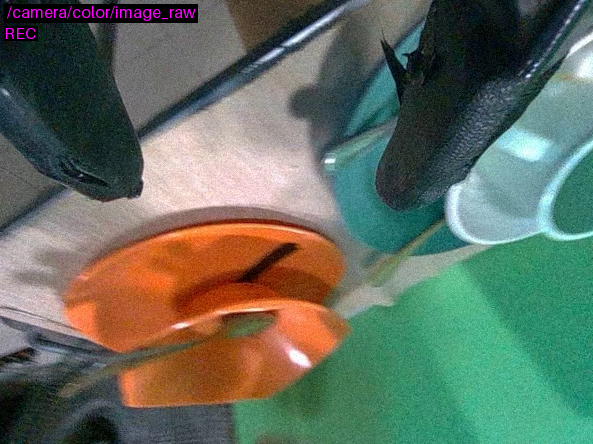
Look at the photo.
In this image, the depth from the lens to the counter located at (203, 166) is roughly 22.9cm.
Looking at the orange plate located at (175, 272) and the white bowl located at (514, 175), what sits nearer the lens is the white bowl.
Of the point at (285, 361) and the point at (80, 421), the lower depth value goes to the point at (285, 361).
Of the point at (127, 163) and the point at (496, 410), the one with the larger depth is the point at (496, 410).
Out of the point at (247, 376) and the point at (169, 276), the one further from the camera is the point at (247, 376).
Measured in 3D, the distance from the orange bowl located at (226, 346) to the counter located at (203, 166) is 20.3cm.
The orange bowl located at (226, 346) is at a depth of 36.2cm.
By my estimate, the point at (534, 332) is 36.0cm from the camera.
